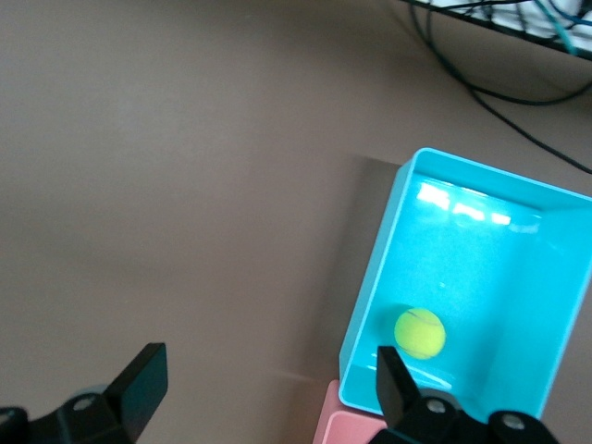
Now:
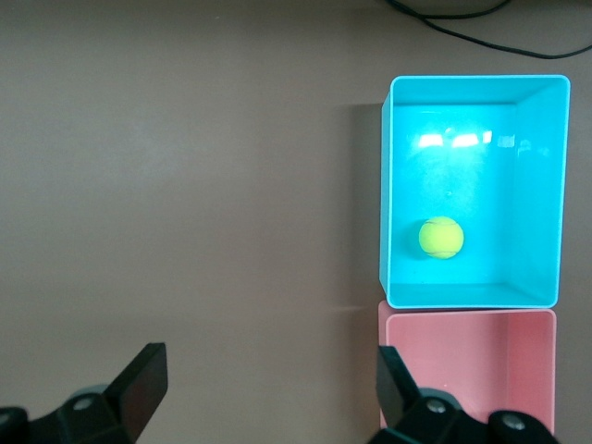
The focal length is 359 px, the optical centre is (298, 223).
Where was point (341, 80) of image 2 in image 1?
[364, 126]
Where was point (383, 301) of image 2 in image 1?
[335, 383]
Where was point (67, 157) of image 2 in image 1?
[35, 115]
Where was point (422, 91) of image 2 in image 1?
[448, 169]
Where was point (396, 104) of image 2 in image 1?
[415, 172]
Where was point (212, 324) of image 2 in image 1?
[139, 349]
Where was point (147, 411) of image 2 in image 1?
on the gripper
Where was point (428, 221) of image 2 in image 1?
[411, 311]
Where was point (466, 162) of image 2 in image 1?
[471, 256]
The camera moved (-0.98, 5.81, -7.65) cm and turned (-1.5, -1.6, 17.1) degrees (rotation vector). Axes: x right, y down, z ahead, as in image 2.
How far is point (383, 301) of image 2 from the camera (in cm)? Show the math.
In image 1: (335, 383)
Lens distortion: small
Corrected for the turn = (335, 383) rotated by (1.5, 1.6, -17.1) degrees = (388, 354)
Disparity in y = 354 - 301 = 53 px
Pixels from centre = 354 - 223 = 131 px
Depth = (focal length * move down - pixels from centre * move ahead) / disparity = (359 * 5.81 - 131 * (-7.65)) / 53 = (2085.79 - (-1002.15)) / 53 = 3087.94 / 53 = 58.3 cm
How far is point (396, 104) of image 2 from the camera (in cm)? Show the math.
In image 1: (415, 172)
Lens distortion: small
Corrected for the turn = (415, 172) rotated by (1.5, 1.6, -17.1) degrees = (405, 128)
Disparity in y = 128 - 104 = 24 px
Pixels from centre = 128 - 223 = -95 px
Depth = (focal length * move down - pixels from centre * move ahead) / disparity = (359 * 5.81 - (-95) * (-7.65)) / 24 = (2085.79 - 726.75) / 24 = 1359.04 / 24 = 56.6 cm
